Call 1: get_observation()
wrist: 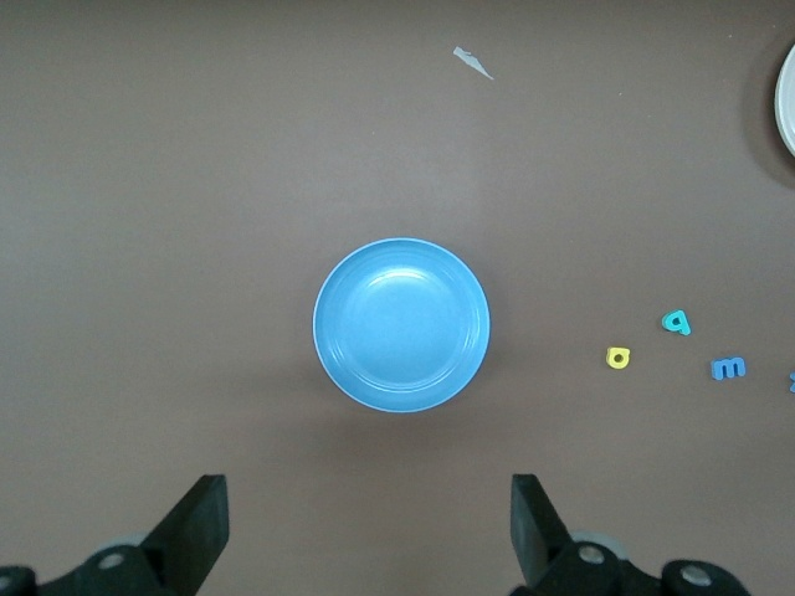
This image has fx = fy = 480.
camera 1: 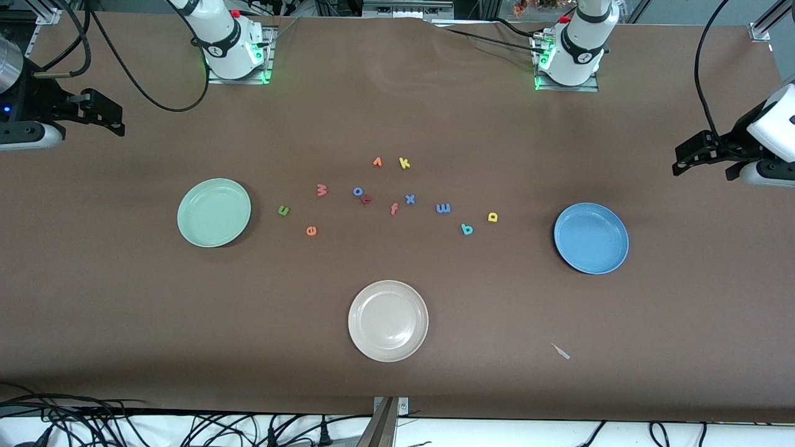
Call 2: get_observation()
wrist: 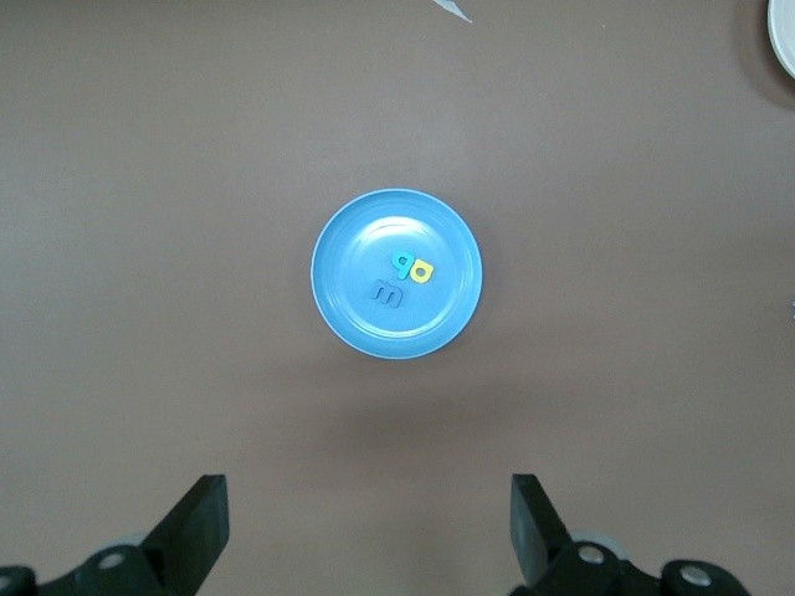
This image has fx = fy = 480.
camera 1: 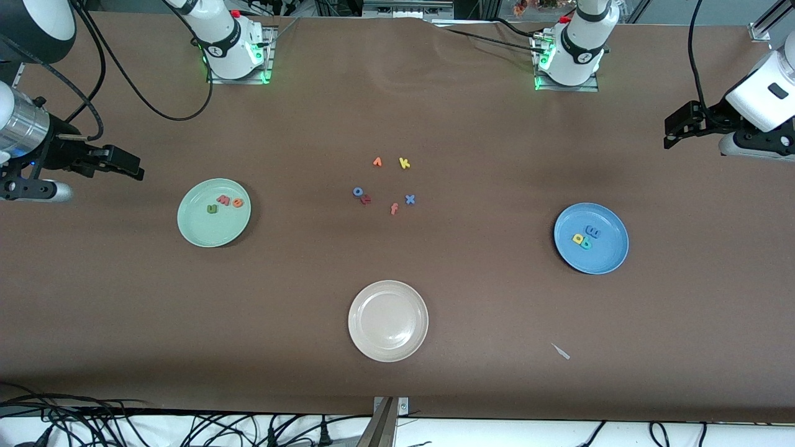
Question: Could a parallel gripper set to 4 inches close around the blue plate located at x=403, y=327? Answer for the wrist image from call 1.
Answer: no

